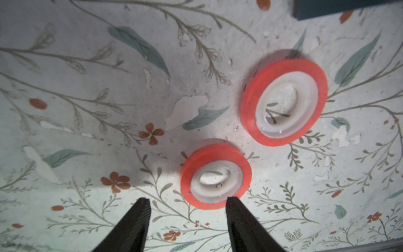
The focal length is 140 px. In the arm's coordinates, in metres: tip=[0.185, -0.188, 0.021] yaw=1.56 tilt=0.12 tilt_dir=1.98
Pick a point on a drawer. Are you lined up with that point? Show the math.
Drawer: at (336, 7)
Going straight down, the gripper lands at: (189, 189)
Error right in the image ≈ 0.076 m
Error up in the image ≈ 0.106 m
Image right, in the arm's axes = (cos(yaw), sin(yaw)) = (cos(1.56), sin(1.56)) = (0.011, 1.000)
Image up, in the arm's axes = (-sin(yaw), cos(yaw)) = (-1.000, 0.011)
Move = error right × image right + error up × image up = 0.076 × (0.011, 1.000) + 0.106 × (-1.000, 0.011) = (-0.105, 0.077) m
Goal = tip + move = (0.185, -0.188) + (-0.105, 0.077) = (0.080, -0.111) m
Distance to move = √((-0.105)² + 0.077²) = 0.130 m
Lined up (within 0.02 m)? 0.130 ≥ 0.02, so no
